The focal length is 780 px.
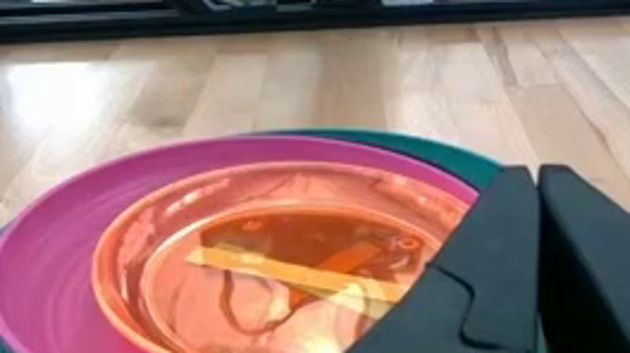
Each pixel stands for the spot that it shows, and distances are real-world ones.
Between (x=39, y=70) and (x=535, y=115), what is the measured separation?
42.1 cm

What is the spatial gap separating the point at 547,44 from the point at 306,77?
0.715ft

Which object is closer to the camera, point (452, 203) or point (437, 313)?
point (437, 313)

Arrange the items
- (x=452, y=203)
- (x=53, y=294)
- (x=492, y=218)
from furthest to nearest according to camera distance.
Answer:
(x=452, y=203) → (x=53, y=294) → (x=492, y=218)

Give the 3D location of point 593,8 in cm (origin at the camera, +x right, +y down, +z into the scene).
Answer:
(27.4, -16.6, 72.6)

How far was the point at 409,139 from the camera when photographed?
40.2 centimetres

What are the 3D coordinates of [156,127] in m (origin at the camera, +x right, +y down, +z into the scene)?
(-0.108, -0.036, 0.572)

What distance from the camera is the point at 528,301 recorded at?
0.068 meters

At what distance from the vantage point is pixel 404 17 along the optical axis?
739 mm

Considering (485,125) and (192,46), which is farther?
(192,46)

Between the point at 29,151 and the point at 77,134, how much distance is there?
0.032 meters

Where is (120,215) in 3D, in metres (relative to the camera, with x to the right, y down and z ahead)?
(-0.074, 0.014, 0.328)

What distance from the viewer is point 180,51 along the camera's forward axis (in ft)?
2.336

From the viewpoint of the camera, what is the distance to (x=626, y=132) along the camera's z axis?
0.501 meters

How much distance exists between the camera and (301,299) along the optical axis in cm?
30.0

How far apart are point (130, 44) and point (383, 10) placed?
234 mm

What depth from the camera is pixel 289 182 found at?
36.2 cm

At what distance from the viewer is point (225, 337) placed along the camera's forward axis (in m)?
0.277

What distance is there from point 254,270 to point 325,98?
0.295 m

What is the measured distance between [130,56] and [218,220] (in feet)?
1.370

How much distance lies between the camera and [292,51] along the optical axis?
0.692 meters

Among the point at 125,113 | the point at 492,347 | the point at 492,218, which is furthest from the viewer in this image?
the point at 125,113

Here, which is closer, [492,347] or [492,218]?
[492,347]
